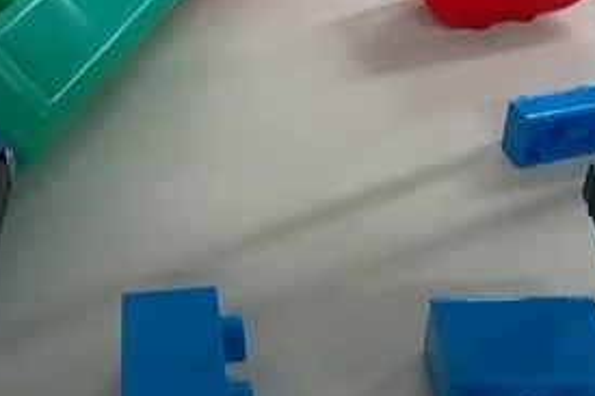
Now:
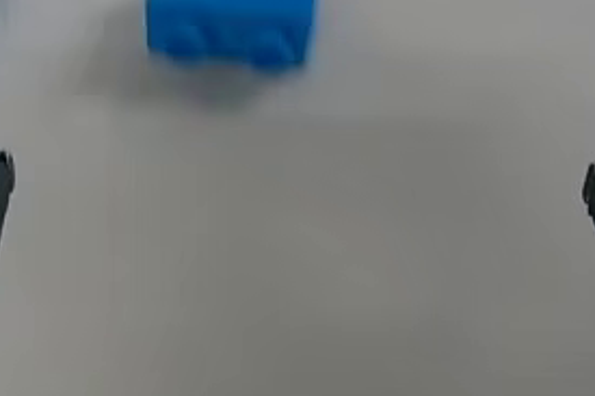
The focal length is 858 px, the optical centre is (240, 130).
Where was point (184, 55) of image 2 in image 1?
out of view
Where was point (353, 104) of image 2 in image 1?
out of view
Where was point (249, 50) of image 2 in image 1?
out of view
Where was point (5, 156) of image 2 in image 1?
on the gripper
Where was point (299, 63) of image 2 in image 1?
out of view
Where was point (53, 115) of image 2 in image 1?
out of view
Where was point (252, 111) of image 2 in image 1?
out of view
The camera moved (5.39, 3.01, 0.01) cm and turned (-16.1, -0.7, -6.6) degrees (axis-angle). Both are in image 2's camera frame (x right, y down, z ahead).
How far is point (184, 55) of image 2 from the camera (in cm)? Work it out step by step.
Same point in image 1: out of view, so can't triangulate
Estimated depth ≈ 16.5 cm
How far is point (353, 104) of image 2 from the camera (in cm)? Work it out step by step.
Same point in image 1: out of view, so can't triangulate
Estimated depth ≈ 16.2 cm
